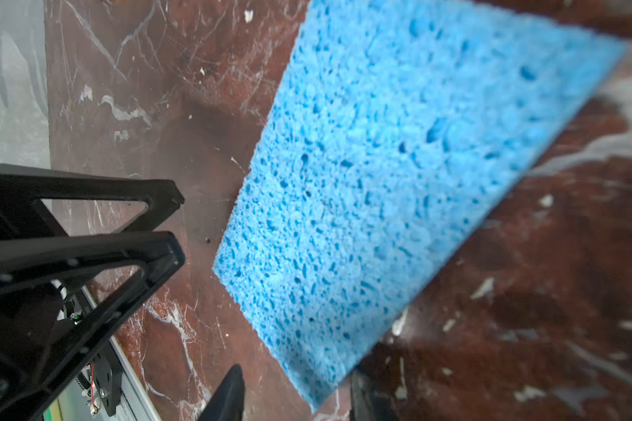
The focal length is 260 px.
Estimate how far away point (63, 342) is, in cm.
9.9
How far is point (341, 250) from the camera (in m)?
0.084
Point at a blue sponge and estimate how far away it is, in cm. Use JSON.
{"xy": [428, 91], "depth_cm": 6.5}
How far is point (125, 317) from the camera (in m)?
0.104
